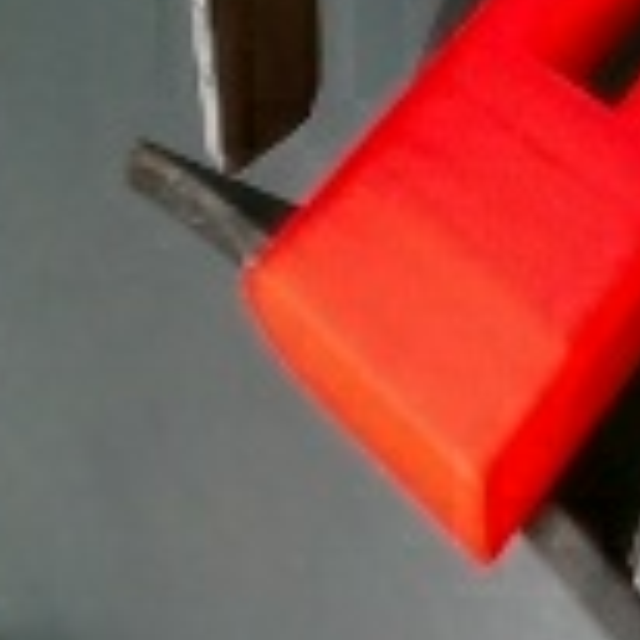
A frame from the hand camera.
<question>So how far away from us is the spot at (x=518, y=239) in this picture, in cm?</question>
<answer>14.5 centimetres</answer>
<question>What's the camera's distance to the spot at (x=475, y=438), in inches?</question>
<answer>5.2 inches</answer>
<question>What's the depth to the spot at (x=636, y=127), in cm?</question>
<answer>15.0 centimetres</answer>
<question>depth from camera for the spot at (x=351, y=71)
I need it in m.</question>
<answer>0.247 metres</answer>
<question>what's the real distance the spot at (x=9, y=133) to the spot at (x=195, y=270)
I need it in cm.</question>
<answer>8.9 centimetres</answer>
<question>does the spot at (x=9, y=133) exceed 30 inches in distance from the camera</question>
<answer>No</answer>
